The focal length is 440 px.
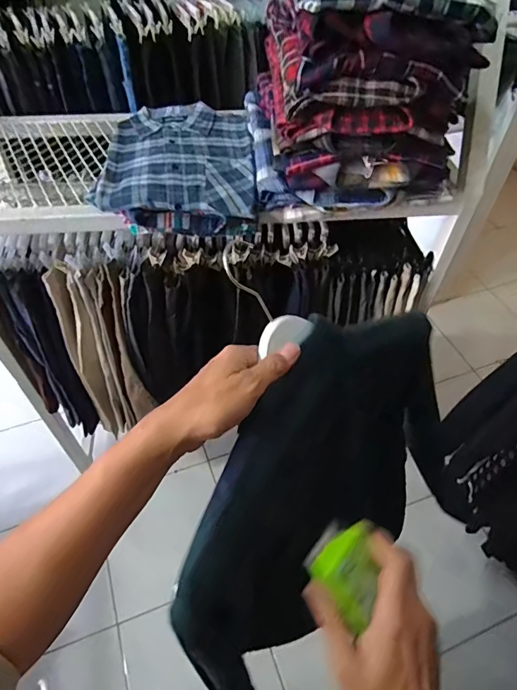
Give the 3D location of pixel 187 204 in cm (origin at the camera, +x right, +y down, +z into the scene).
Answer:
(-11.7, -23.1, 72.4)

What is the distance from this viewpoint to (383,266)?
3.063 feet

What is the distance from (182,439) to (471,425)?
1.13m

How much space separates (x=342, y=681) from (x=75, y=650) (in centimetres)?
121.9

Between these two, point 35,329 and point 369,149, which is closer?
point 369,149

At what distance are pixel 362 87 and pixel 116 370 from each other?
0.73m

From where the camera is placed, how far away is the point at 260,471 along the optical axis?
1.289 ft

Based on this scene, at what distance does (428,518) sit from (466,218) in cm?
104.3

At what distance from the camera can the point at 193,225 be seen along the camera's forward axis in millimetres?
760

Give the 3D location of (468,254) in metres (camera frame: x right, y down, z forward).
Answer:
(1.030, -0.445, 2.157)

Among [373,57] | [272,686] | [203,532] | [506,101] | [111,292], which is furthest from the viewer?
[506,101]

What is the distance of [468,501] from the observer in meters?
1.33

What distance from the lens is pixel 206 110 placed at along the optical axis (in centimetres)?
91.7

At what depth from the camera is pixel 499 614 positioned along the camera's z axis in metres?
1.28

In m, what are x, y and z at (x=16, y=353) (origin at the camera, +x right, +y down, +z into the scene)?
(-0.564, 0.019, 1.026)

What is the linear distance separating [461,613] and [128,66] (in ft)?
6.36

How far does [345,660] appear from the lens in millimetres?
350

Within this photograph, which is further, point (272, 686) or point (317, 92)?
point (272, 686)

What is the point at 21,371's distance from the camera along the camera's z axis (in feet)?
3.50

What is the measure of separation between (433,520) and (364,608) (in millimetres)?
1243

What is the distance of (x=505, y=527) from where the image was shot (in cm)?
122.7

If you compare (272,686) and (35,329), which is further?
(272,686)

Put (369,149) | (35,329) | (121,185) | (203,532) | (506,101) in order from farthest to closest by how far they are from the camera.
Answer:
(506,101) > (35,329) > (121,185) > (369,149) > (203,532)
